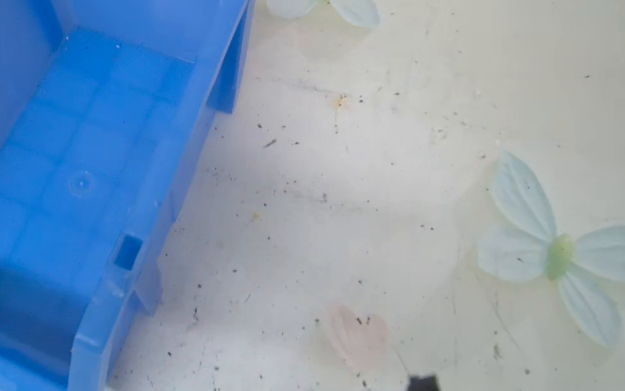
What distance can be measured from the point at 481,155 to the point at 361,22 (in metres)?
0.126

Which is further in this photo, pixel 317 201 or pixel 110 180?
pixel 317 201

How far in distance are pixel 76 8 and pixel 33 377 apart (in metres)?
0.233

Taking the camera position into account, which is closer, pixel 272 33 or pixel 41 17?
pixel 41 17

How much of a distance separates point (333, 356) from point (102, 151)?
0.609ft

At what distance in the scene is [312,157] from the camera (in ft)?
0.994

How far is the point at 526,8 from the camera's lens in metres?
0.395

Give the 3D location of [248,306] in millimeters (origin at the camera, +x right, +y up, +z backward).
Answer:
(-40, -62, -258)

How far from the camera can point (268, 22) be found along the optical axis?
0.333 meters

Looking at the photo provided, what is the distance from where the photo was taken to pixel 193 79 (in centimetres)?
17.2

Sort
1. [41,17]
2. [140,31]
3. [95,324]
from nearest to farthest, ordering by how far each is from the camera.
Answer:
[95,324]
[41,17]
[140,31]

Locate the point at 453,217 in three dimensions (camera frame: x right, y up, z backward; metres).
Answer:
(0.084, -0.013, -0.313)

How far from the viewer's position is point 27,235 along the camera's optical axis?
23.2 centimetres

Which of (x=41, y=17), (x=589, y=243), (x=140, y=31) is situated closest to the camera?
(x=41, y=17)

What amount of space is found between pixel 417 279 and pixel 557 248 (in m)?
0.094

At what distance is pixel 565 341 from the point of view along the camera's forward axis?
0.303m

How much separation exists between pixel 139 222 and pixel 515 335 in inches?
9.36

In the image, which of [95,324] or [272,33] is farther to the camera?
[272,33]

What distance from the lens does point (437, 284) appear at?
294 millimetres

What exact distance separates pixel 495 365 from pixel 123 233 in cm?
23.1

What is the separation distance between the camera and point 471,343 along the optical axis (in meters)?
0.287

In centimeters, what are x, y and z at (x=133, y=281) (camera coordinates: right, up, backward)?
(-6.2, -2.8, -14.1)

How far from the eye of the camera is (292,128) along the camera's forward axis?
306 millimetres
